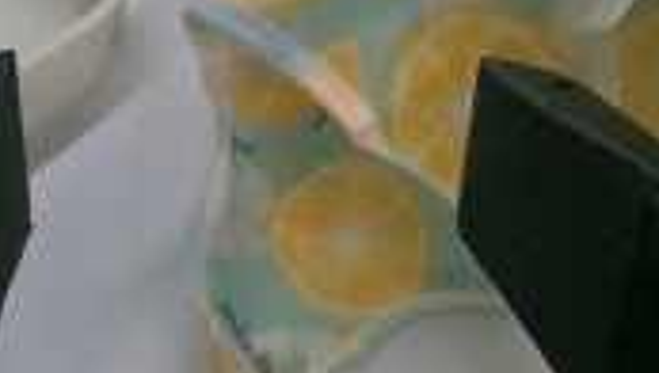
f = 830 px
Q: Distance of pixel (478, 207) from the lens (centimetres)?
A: 11.4
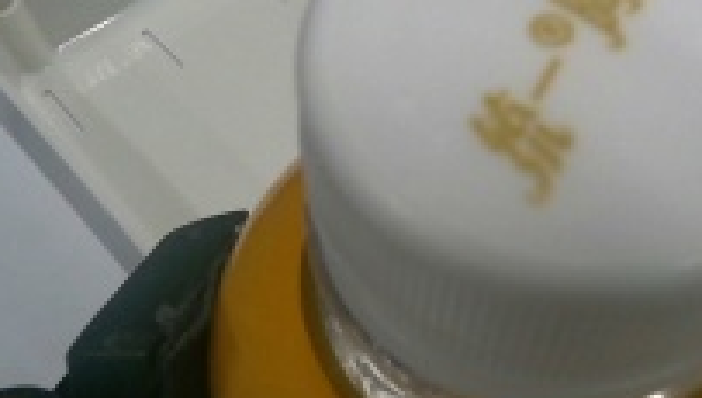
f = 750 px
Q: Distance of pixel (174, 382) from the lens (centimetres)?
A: 7.2
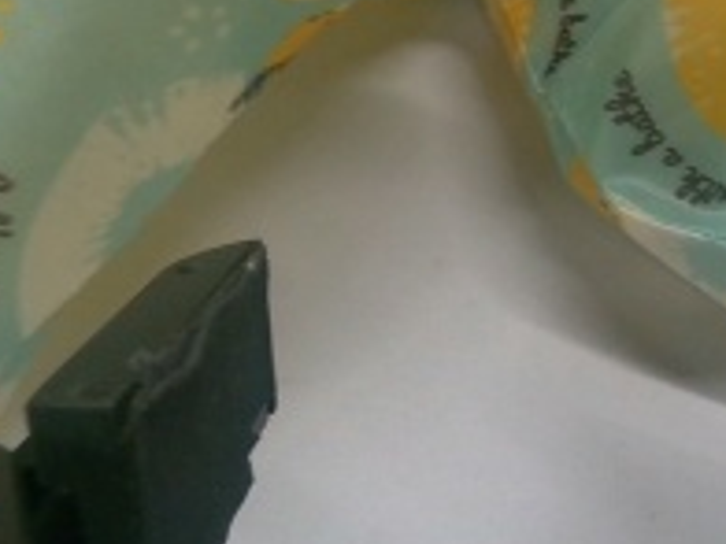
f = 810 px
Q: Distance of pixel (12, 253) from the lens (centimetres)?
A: 10.5
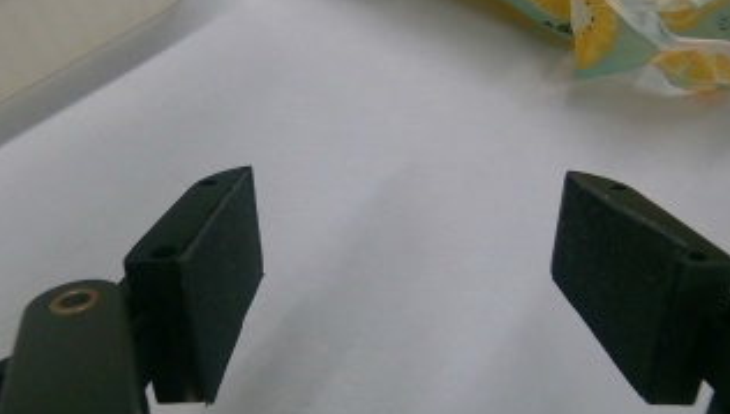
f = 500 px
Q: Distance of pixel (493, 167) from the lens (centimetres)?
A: 18.4
